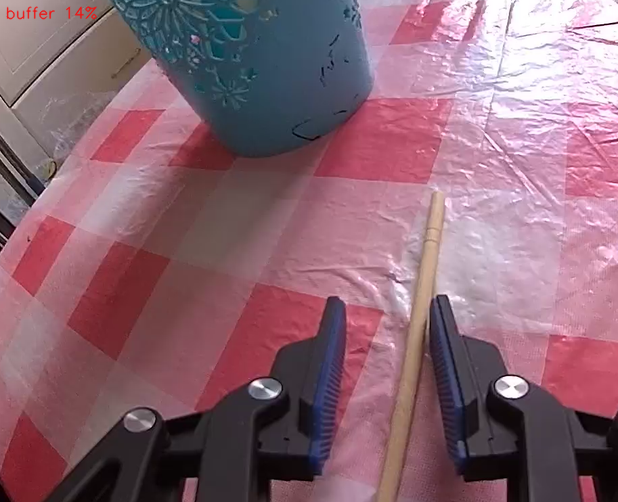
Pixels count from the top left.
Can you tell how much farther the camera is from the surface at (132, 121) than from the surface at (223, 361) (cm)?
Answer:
15.8
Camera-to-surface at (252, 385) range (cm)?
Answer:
8.6
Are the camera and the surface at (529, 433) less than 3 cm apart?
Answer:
no
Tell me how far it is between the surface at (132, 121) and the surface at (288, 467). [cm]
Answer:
31.2
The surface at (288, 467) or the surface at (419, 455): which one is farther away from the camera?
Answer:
surface at (419, 455)
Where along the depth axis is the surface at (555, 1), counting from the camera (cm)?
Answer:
19.9
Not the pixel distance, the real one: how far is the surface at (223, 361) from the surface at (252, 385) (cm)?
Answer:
7.0
